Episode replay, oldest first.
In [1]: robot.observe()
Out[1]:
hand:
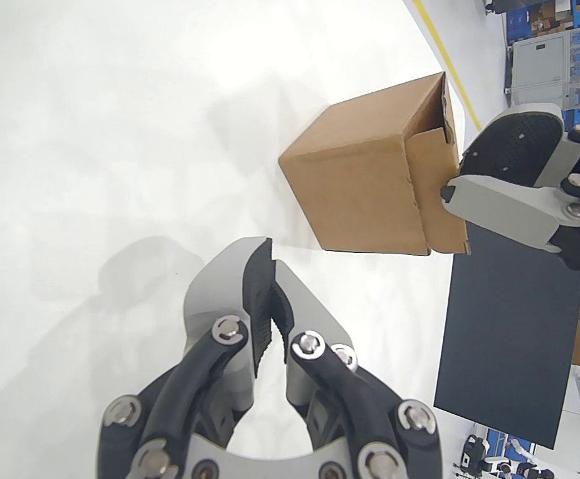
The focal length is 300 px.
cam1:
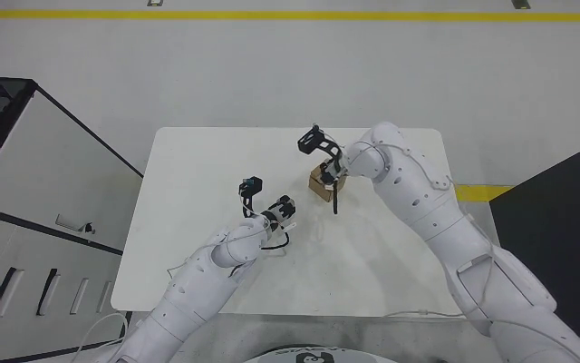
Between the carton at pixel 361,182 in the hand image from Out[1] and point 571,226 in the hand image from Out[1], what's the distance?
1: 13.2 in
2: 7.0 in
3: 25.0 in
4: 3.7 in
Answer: 4: 3.7 in
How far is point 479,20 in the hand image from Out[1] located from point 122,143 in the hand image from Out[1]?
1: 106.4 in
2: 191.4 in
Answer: 2: 191.4 in
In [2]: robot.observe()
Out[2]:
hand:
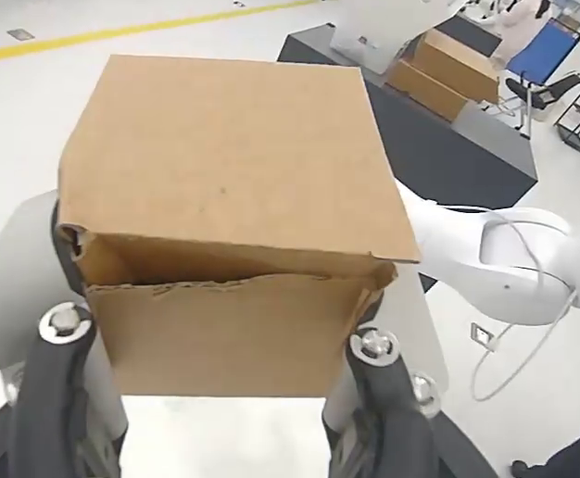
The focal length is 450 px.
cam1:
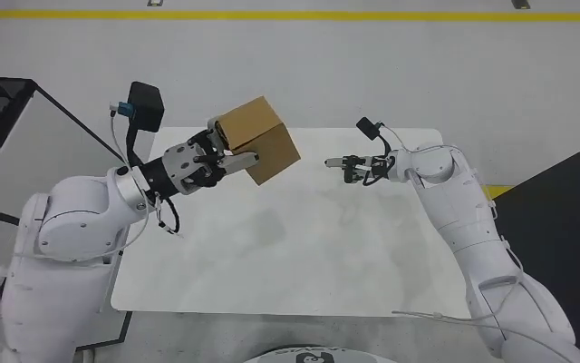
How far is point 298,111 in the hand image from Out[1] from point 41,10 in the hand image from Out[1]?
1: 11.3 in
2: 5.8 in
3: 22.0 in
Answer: 2: 5.8 in
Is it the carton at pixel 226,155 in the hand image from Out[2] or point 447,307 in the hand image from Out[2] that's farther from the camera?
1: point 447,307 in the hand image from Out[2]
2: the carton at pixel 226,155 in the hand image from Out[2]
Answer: 1: point 447,307 in the hand image from Out[2]
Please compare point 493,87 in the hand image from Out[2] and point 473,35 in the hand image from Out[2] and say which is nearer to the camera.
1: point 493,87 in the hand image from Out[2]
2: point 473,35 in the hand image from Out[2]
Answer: 1: point 493,87 in the hand image from Out[2]
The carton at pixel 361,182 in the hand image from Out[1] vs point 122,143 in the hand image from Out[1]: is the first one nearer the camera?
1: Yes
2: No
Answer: 2: No
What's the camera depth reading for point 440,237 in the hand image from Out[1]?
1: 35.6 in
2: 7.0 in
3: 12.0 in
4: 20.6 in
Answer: 2: 7.0 in
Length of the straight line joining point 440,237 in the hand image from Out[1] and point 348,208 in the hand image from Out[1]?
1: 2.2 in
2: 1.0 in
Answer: 1: 2.2 in
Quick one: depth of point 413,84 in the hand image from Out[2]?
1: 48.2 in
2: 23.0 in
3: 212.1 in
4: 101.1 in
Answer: 1: 48.2 in
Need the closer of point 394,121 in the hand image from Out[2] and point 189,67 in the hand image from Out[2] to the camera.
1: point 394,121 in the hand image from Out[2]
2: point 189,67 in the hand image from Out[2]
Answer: 2: point 189,67 in the hand image from Out[2]
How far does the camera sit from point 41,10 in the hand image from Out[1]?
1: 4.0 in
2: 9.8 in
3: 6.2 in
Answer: 1: 4.0 in
